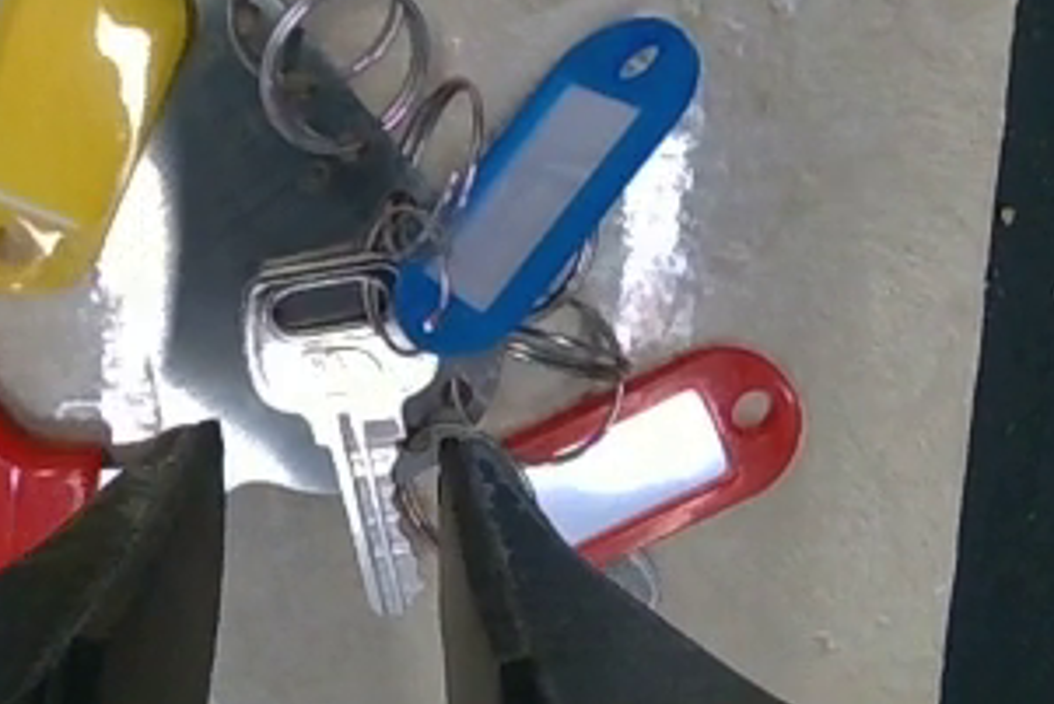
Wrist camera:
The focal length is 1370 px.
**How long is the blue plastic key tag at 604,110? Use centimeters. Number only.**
4.9

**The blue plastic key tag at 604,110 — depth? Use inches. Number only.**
6.5

